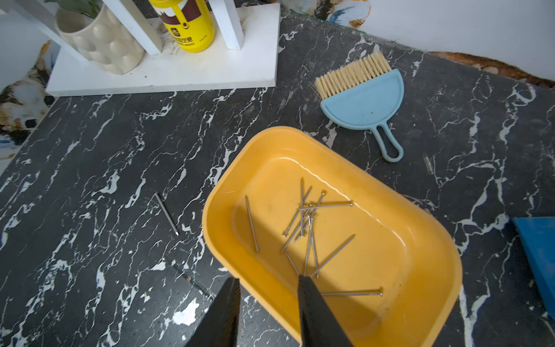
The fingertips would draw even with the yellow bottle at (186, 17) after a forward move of 29.4 centimetres.
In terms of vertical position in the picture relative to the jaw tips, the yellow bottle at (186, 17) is further up.
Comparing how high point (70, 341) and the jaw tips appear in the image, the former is lower.
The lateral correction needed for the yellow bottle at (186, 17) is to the left.
